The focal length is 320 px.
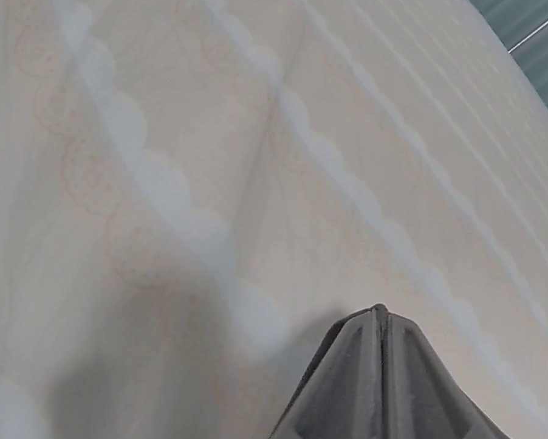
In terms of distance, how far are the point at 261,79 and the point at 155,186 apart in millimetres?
76

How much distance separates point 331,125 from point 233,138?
57 mm

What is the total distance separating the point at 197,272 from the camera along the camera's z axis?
10.5 cm

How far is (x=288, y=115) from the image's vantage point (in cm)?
14.8

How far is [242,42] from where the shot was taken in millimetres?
152

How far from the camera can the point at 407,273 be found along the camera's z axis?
0.471 feet

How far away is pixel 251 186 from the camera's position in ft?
0.410

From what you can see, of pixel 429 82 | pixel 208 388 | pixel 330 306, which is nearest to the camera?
pixel 208 388

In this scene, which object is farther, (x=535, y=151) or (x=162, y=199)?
(x=535, y=151)

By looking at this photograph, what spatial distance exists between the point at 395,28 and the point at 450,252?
236 millimetres

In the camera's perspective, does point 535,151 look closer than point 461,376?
No

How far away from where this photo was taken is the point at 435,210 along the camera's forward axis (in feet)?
0.570

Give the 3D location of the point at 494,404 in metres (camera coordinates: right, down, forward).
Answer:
(0.108, 0.107, 0.133)

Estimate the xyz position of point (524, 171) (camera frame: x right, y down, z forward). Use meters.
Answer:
(0.294, -0.048, 0.293)

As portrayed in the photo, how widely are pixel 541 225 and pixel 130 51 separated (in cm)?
37.4

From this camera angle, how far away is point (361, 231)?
0.141 metres

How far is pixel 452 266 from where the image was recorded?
6.34 inches

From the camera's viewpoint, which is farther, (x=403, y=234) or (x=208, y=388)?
(x=403, y=234)

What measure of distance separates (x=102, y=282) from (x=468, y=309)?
16.8cm

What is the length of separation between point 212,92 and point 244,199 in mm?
50

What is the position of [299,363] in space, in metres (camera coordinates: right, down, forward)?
(0.006, 0.049, 0.107)

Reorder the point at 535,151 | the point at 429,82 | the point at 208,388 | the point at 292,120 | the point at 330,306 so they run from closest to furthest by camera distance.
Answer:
the point at 208,388 → the point at 330,306 → the point at 292,120 → the point at 429,82 → the point at 535,151

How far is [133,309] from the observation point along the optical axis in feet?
0.305
